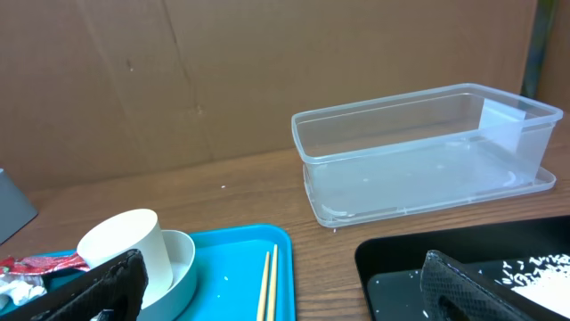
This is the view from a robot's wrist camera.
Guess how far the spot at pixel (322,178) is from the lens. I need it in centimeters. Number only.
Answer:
34.8
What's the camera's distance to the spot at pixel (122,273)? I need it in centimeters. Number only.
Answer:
8.2
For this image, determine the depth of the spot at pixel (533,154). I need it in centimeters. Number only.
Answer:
35.7
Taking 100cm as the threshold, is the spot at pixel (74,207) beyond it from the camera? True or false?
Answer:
false
